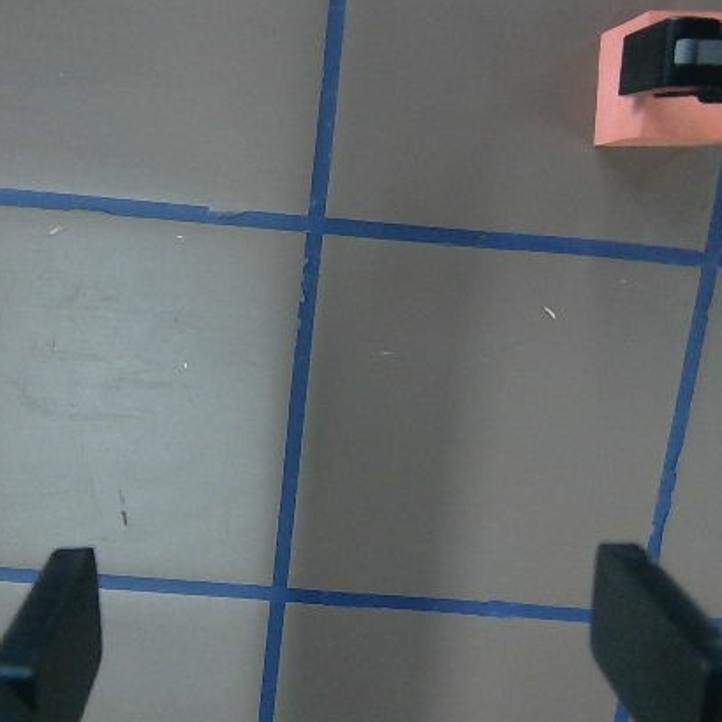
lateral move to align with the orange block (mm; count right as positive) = 163
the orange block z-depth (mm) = 435
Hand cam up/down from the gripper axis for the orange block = up
